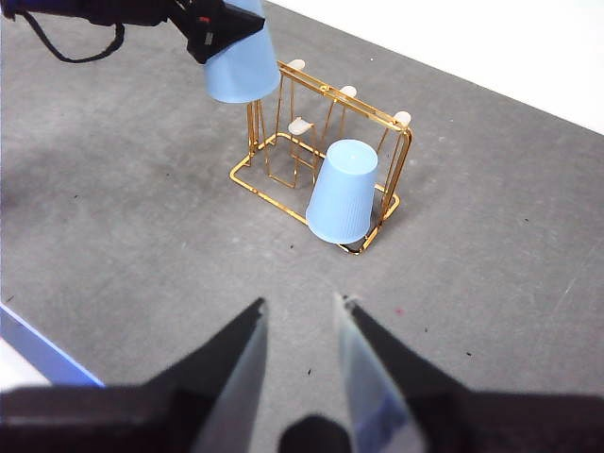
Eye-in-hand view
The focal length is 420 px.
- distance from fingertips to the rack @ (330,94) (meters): 0.385
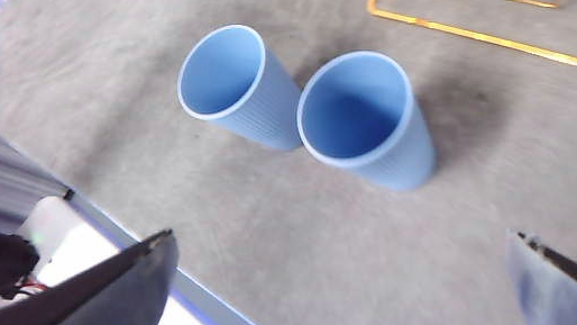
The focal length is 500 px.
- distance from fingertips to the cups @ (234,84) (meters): 0.354
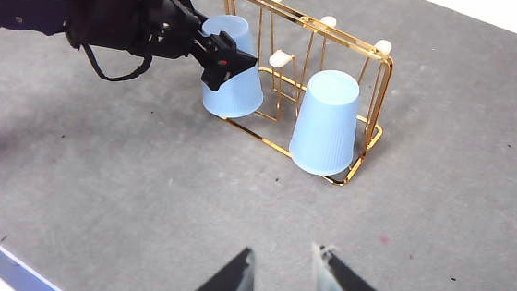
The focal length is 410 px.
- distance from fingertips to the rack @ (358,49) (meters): 0.362
